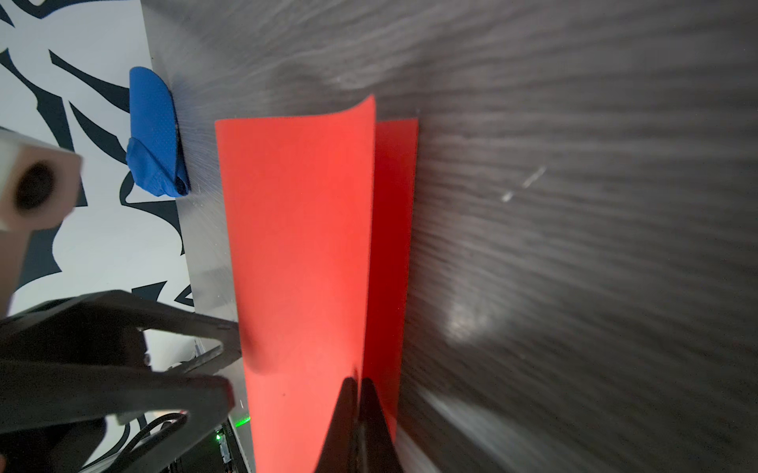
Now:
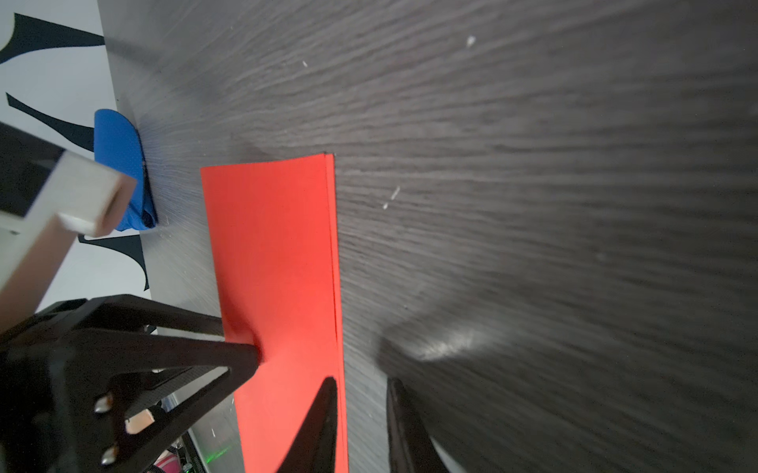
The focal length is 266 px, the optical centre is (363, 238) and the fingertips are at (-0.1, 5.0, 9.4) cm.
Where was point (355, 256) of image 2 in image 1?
[437, 265]
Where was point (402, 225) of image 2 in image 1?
[535, 231]
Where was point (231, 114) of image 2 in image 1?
[267, 61]
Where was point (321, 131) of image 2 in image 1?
[395, 74]
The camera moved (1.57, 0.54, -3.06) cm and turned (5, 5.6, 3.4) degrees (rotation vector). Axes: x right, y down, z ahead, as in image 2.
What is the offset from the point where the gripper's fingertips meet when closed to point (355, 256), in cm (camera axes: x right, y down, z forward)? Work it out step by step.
In image 1: (437, 265)
Lens distortion: small
With the camera's turn undone = (437, 265) rotated by (-5, -5.6, -3.4) degrees = (412, 284)
Shift in x = 412 − 355 = 57 px
Pixels from centre = 412 − 363 = 49 px
Depth = (focal length × move right − pixels from centre × move ahead) ÷ shift = (266 × 1.57 − 49 × (-3.06)) ÷ 57 = (417.62 − (-149.94)) ÷ 57 = 567.56 ÷ 57 = 10.0 cm
Right of the camera = (x − centre x) × depth ÷ focal length = (355 − 363) × 10.0 ÷ 266 = -0.3 cm
Down from the camera = (y − centre y) × depth ÷ focal length = (256 − 238) × 10.0 ÷ 266 = 0.7 cm
Offset = (right, down, depth) − fingertips = (-0.3, 0.7, 10.0) − (-0.1, 5.0, 9.4) = (-0.2, -4.3, 0.6) cm
If I closed now, would that point be between the fingertips? no
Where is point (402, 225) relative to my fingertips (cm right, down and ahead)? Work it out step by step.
In image 1: (535, 231)
Lens distortion: small
With the camera's turn undone = (535, 231) rotated by (-5, -5.6, -3.4) degrees = (500, 245)
Shift in x = 500 − 402 = 98 px
Pixels from centre = 500 − 363 = 137 px
Depth = (focal length × move right − pixels from centre × move ahead) ÷ shift = (266 × 1.57 − 137 × (-3.06)) ÷ 98 = (417.62 − (-419.22)) ÷ 98 = 836.84 ÷ 98 = 8.5 cm
Right of the camera = (x − centre x) × depth ÷ focal length = (402 − 363) × 8.5 ÷ 266 = 1.2 cm
Down from the camera = (y − centre y) × depth ÷ focal length = (225 − 238) × 8.5 ÷ 266 = -0.4 cm
Offset = (right, down, depth) − fingertips = (1.2, -0.4, 8.5) − (-0.1, 5.0, 9.4) = (1.3, -5.4, -0.9) cm
If I closed now, would that point be between the fingertips? no
